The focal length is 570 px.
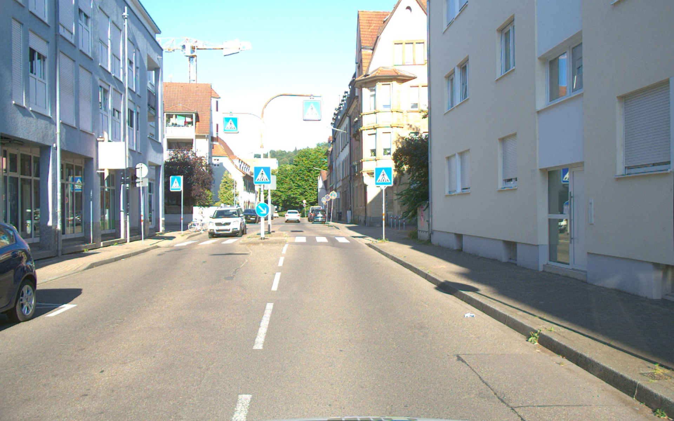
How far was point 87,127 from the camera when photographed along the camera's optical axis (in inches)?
842

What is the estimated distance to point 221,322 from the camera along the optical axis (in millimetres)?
7449

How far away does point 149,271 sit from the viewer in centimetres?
1441

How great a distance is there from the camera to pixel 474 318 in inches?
316

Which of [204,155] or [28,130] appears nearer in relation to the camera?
[28,130]

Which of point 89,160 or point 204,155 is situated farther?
point 204,155

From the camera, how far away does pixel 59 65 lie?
18833 mm

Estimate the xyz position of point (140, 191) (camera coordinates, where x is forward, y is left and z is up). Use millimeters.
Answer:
(29842, 10633, 793)

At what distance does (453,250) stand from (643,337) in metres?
12.7

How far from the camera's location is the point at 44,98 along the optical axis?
57.7 feet

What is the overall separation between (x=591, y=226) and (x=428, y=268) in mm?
4047

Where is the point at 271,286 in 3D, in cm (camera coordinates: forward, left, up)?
(1125, 140, -150)

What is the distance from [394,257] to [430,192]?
5566 mm

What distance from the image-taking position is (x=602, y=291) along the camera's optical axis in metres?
9.38

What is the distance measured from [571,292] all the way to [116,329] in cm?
701

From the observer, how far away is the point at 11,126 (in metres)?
15.3

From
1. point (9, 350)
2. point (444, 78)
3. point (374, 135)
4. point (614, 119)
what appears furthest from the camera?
point (374, 135)

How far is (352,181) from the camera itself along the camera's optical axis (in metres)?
55.2

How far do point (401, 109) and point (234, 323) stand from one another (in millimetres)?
36632

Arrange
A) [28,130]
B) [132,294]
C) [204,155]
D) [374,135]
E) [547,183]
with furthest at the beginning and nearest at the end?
1. [204,155]
2. [374,135]
3. [28,130]
4. [547,183]
5. [132,294]

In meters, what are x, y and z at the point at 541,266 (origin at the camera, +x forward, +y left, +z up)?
(12.61, -4.42, -1.26)

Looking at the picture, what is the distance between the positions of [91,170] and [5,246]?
1514 cm

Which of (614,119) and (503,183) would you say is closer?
(614,119)
